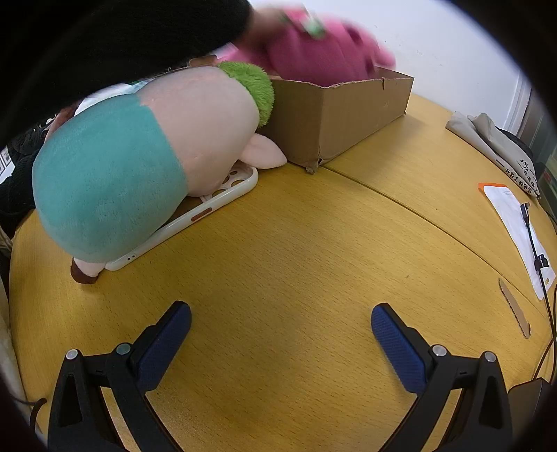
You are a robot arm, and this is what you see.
Depth-wise, the cardboard box at 348,115 or the spot at pixel 385,255: which comes first?
spot at pixel 385,255
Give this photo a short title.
Plush Toys on a Workbench
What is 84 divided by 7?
It's 12
Check whether the distance from the camera to the point at 195,218 is below 0.09 meters.
No.
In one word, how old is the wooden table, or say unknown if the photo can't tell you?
Unknown
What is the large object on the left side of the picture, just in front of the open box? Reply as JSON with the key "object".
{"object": "pink and teal plush toy"}
How far are the cardboard box at 348,115 and the point at 195,218 from each other in metres?
0.171
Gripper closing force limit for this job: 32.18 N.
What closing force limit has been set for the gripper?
The gripper's closing force limit is 32.18 N.
